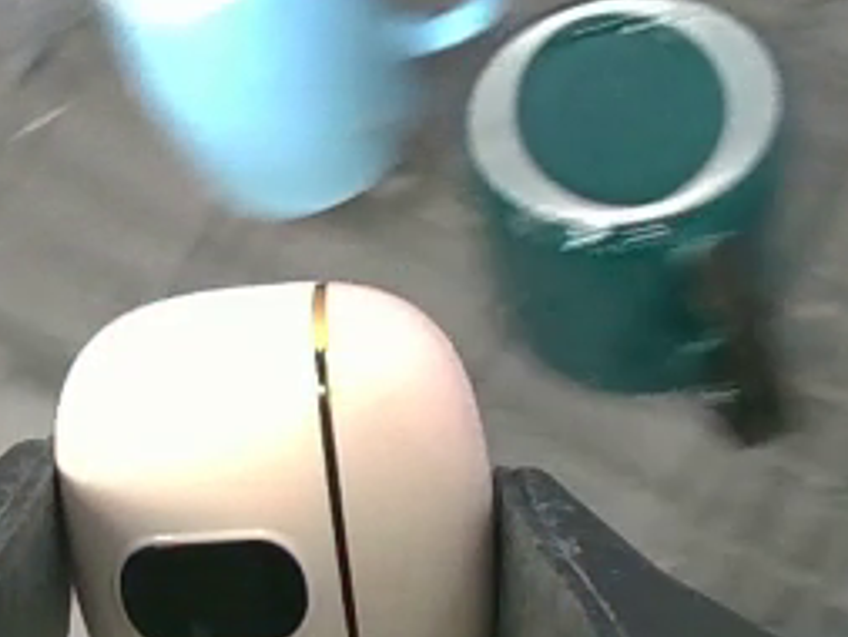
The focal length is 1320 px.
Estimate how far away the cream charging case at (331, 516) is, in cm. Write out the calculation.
Real size ≈ 4.2 cm
Endpoints: (70, 543), (490, 501)
Size in pixels = √((490 - 70)² + (543 - 501)²) = 422 px
Depth = focal length · real size / size in pixels = 1320 · 4.2 / 422 = 13.1 cm
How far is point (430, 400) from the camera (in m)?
0.12
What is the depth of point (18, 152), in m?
0.55
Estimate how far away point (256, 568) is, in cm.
12.7
